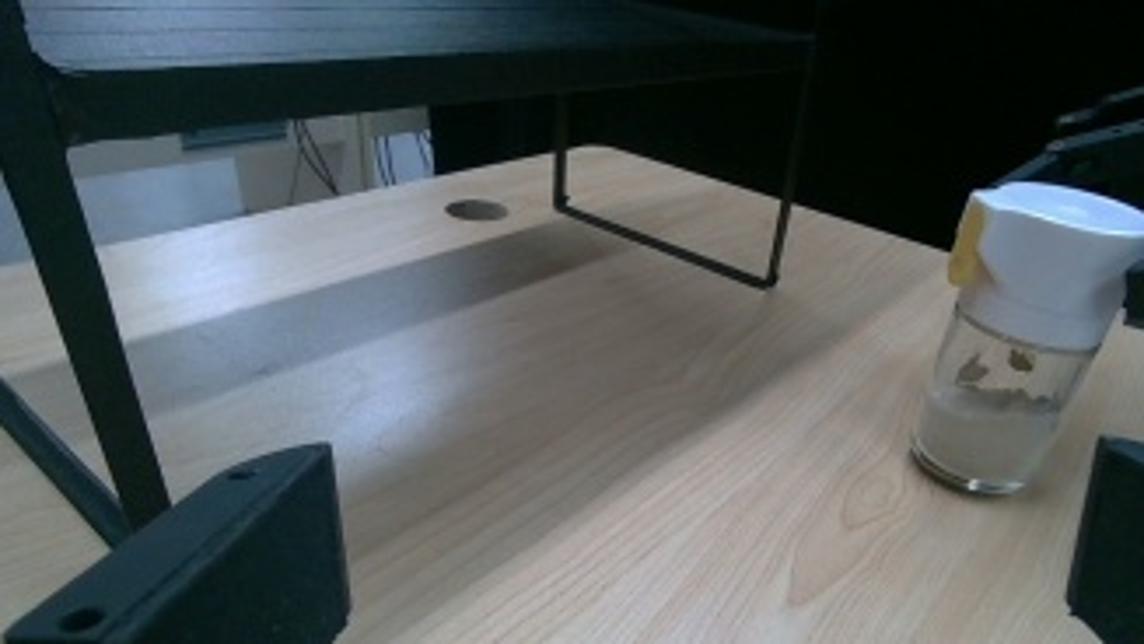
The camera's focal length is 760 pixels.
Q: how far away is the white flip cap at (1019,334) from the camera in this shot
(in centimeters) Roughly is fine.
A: 38 cm.
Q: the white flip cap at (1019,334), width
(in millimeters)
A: Roughly 80 mm.
